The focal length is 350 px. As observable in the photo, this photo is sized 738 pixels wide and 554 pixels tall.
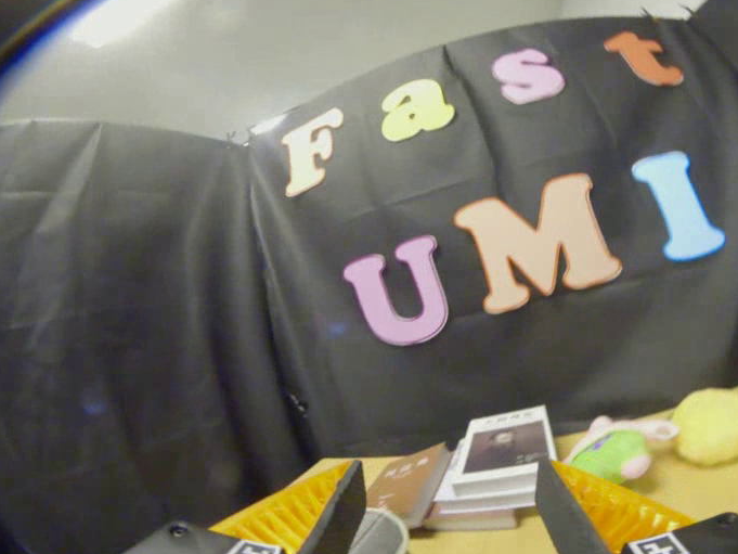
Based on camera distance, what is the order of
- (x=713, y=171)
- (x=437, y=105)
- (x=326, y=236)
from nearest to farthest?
(x=713, y=171) → (x=437, y=105) → (x=326, y=236)

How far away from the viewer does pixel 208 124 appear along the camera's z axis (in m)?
1.536

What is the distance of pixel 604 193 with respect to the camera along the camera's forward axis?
0.723 metres

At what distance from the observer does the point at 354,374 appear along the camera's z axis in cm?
106.2

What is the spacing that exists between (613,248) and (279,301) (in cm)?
102.0

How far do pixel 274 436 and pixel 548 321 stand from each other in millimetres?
888

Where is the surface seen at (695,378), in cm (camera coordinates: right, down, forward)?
(76.2, 25.5, 54.6)

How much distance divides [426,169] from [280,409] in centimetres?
93.5

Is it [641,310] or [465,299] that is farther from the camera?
[465,299]

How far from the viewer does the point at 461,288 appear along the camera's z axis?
3.007 ft

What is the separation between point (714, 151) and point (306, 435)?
157.9 centimetres

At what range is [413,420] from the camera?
3.170 ft

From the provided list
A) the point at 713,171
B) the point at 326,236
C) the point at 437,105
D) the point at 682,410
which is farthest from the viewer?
the point at 326,236

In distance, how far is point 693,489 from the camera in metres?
0.252

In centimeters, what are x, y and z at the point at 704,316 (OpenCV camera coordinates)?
(77.2, 7.2, 55.3)

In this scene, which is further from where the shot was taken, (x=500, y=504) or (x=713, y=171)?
(x=713, y=171)

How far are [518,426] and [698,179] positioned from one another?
82.7 cm

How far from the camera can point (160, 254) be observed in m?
1.008

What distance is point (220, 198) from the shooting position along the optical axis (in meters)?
1.281

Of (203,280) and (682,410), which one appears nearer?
(682,410)

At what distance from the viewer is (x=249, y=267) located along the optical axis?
4.000ft

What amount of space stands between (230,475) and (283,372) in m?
0.434

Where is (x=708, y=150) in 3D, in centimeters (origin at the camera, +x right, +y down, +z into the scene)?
(82.1, -44.4, 55.1)
